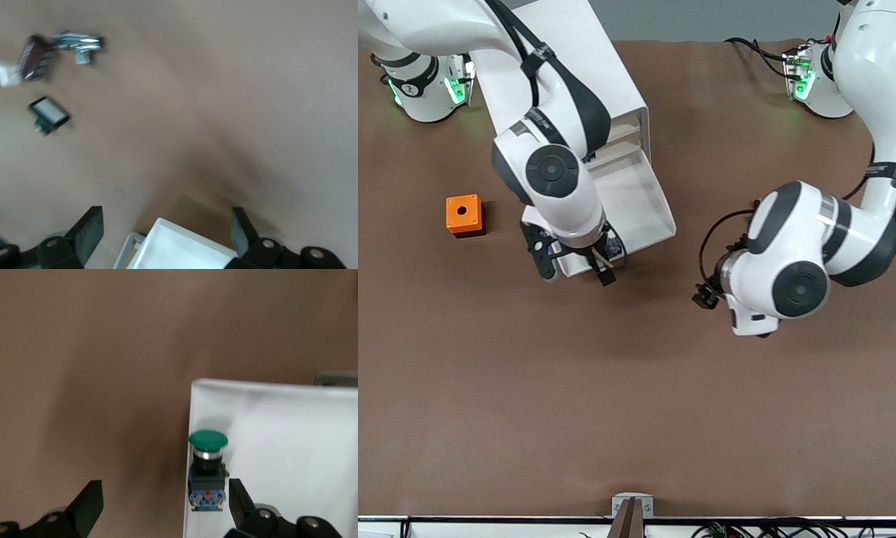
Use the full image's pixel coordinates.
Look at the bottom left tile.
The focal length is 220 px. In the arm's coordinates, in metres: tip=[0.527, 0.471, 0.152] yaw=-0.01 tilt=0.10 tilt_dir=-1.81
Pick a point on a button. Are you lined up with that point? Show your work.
Button: pixel (207, 471)
Where the gripper would land: (174, 423)
Offset right in the picture ≈ 0.039 m
Offset up in the picture ≈ -0.027 m
Picture right, in the arm's axes = (cos(yaw), sin(yaw)) = (cos(-0.01), sin(-0.01)) = (1.000, -0.010)
Picture up, in the arm's axes = (-sin(yaw), cos(yaw)) = (0.010, 1.000)
Move = offset right × picture right + offset up × picture up = 0.039 × (1.000, -0.010) + (-0.027) × (0.010, 1.000) = (0.039, -0.027) m
Target = tip + move = (0.527, 0.471) + (0.039, -0.027) = (0.566, 0.444) m
Length of the move = √(0.039² + (-0.027)²) = 0.047 m
Lined up (within 0.02 m)? 0.047 ≥ 0.02, so no
